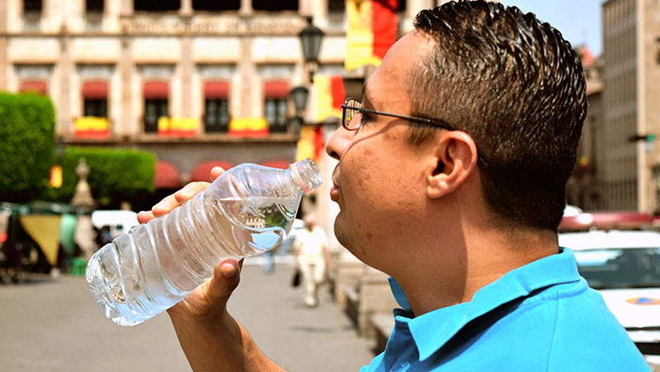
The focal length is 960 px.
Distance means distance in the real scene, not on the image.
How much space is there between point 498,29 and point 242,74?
158 feet

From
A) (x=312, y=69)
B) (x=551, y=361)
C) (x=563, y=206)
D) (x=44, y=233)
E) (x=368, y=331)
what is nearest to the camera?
(x=551, y=361)

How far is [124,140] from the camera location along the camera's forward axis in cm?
4912

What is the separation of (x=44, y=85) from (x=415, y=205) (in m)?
49.4

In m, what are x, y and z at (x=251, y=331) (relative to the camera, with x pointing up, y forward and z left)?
(-1.98, 13.16, 1.08)

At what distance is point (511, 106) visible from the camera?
58.3 inches

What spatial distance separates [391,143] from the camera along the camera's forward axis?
5.28ft

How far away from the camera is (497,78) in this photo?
1489mm

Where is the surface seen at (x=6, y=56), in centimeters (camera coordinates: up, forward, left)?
(650, 4834, 1630)

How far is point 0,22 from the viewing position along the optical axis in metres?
48.4

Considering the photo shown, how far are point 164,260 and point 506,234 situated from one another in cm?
95

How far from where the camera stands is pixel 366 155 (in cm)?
163

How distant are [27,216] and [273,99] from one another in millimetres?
22139

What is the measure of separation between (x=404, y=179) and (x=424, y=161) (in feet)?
0.15

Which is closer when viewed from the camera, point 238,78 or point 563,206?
point 563,206

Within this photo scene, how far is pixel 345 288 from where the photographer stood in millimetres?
16516

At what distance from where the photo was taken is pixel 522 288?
1396mm

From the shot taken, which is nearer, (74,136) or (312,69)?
(312,69)

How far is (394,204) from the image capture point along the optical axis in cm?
159

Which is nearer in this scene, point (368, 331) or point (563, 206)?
point (563, 206)

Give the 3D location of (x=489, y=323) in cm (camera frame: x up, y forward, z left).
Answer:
(-20, 140, -23)

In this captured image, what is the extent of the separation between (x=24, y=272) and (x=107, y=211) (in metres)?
18.6

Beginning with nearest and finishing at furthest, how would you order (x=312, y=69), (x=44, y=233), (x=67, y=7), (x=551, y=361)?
(x=551, y=361)
(x=312, y=69)
(x=44, y=233)
(x=67, y=7)
